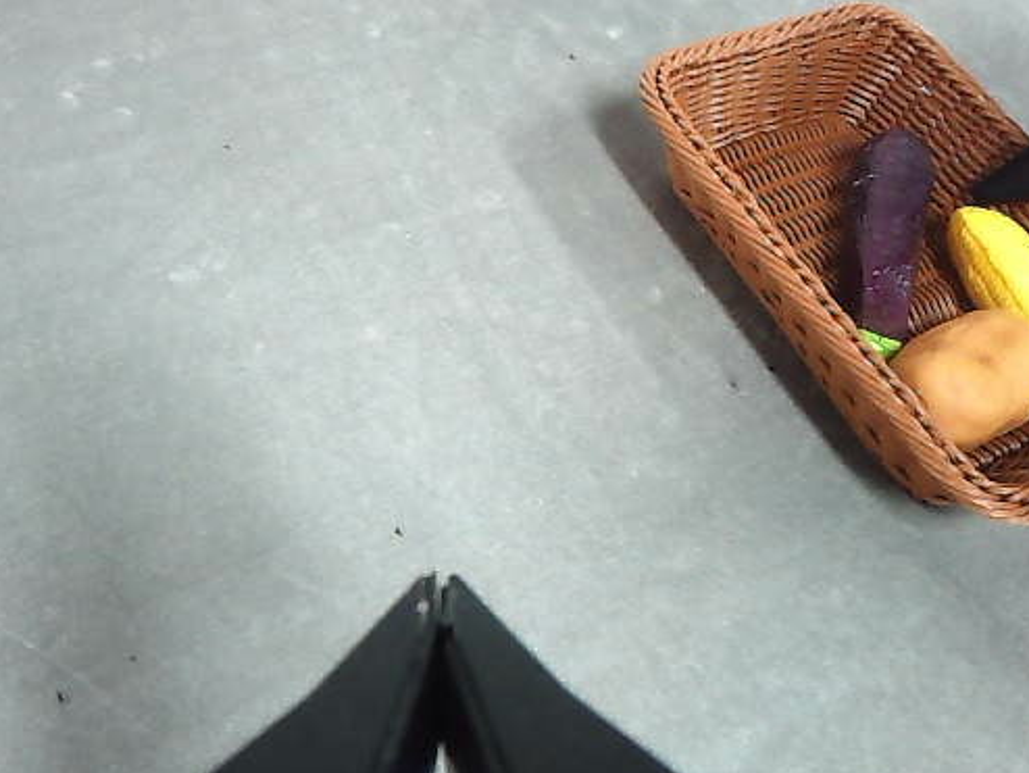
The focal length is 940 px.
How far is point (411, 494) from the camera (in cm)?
42.6
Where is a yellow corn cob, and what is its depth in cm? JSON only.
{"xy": [1009, 273], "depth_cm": 46.2}
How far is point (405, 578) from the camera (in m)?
0.406
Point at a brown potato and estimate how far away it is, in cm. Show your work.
Pixel: (980, 371)
Endpoints: (947, 323), (1022, 423)
Size in the image = √((1022 - 947)² + (423 - 323)²) = 125 px
Actual size ≈ 5.5 cm
Distance from the camera = focal length · actual size / size in the image = 940 · 5.5 / 125 = 41.4 cm
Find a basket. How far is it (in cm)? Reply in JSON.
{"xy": [767, 111], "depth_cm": 54.7}
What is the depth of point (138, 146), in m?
0.512
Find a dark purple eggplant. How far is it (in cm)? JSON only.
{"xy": [892, 176], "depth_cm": 50.5}
